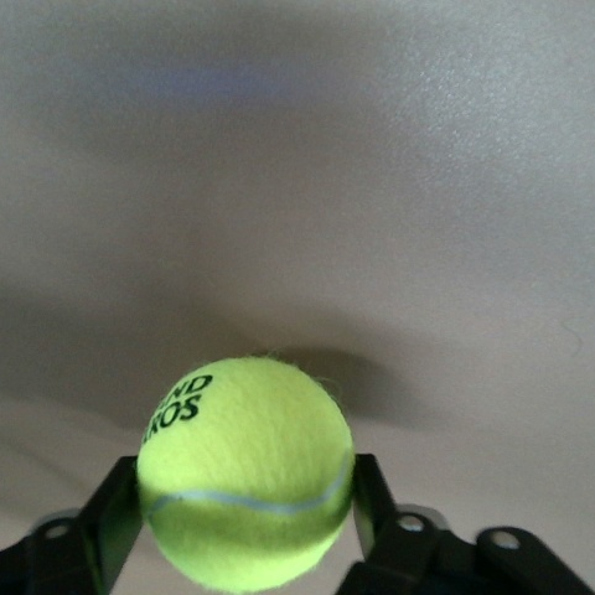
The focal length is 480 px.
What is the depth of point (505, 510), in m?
0.190
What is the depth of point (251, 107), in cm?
13.4
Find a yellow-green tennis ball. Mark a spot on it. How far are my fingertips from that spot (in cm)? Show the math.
Where the fingertips would meet: at (247, 474), depth ≈ 16.4 cm
Yellow-green tennis ball: at (244, 467), depth ≈ 12.5 cm
Forward = object depth − fingertip depth = 12.5 − 16.4 = -3.9 cm
Right of the fingertips ≈ 0.2 cm
Down from the fingertips ≈ -1.6 cm
Straight-line distance = √(forward² + right² + down²) = √((-3.9)² + 0.2² + (-1.6)²) = 4.2 cm
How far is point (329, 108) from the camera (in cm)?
13.2
